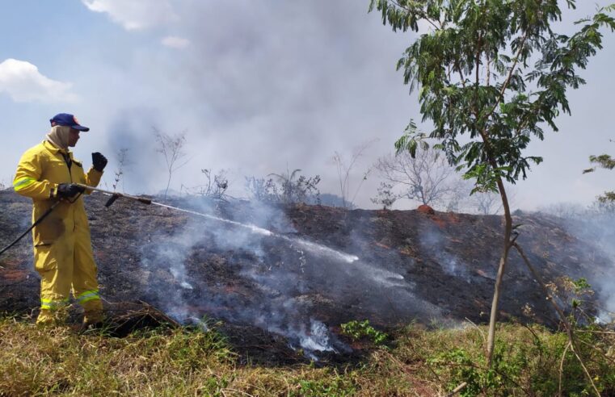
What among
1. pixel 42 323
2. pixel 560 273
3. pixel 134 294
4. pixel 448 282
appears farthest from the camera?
pixel 560 273

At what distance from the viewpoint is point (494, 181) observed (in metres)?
3.13

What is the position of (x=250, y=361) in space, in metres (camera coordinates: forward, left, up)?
(3.49, 0.51, -1.45)

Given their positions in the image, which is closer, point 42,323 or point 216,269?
point 42,323

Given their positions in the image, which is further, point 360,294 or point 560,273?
point 560,273

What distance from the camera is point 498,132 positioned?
11.7 ft

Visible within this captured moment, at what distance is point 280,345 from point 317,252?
11.0 feet

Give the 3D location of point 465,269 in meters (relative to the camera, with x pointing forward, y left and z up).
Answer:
(7.88, -3.16, -1.42)

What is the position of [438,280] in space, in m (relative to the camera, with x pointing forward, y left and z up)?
(7.14, -2.38, -1.49)

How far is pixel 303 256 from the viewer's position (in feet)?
22.8

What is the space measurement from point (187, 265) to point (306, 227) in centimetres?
316

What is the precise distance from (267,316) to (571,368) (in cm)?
304

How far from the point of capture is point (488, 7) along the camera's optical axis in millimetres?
3334

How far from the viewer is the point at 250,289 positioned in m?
5.37

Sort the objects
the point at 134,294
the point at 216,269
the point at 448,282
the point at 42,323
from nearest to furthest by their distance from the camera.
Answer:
the point at 42,323, the point at 134,294, the point at 216,269, the point at 448,282

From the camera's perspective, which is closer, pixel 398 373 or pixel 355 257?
pixel 398 373

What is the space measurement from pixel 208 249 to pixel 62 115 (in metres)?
3.10

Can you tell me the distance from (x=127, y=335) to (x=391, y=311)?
3418 millimetres

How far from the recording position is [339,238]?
324 inches

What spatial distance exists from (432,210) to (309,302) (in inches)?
246

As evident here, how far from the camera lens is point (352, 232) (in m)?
8.56

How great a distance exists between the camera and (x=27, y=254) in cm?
514

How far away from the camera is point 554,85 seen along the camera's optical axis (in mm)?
3434
